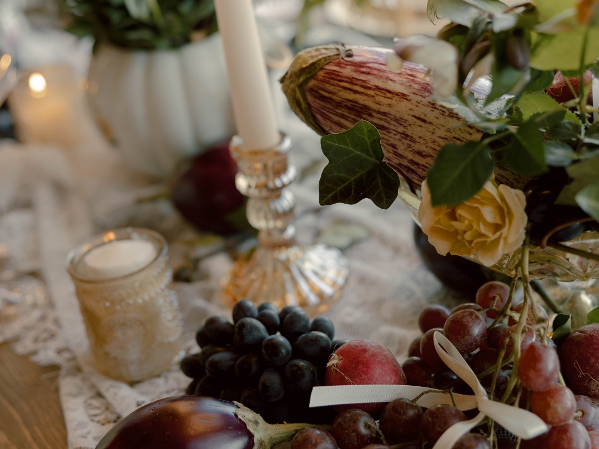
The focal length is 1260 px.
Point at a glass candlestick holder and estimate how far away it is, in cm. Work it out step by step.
Location: (278, 240)
Opposite edges: (238, 137), (311, 315)
Apparent size = √((311 − 238)² + (315 − 137)²) = 192 px
True size ≈ 13.6 cm
Depth = focal length × true size ÷ apparent size = 1260 × 13.6 ÷ 192 = 89.2 cm
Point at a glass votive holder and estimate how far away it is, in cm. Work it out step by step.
Location: (127, 303)
Opposite edges: (113, 231), (143, 377)
Apparent size = √((143 − 113)² + (377 − 231)²) = 149 px
True size ≈ 9.9 cm
Depth = focal length × true size ÷ apparent size = 1260 × 9.9 ÷ 149 = 83.7 cm
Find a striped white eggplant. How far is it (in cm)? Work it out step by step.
Location: (377, 102)
Opposite edges: (292, 62), (523, 178)
Apparent size = √((523 − 292)² + (178 − 62)²) = 258 px
True size ≈ 15.5 cm
Depth = focal length × true size ÷ apparent size = 1260 × 15.5 ÷ 258 = 75.7 cm
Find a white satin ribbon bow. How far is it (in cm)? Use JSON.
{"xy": [446, 441], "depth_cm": 64.2}
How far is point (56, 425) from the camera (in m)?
0.82
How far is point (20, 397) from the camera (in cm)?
85.0
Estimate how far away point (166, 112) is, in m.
1.03
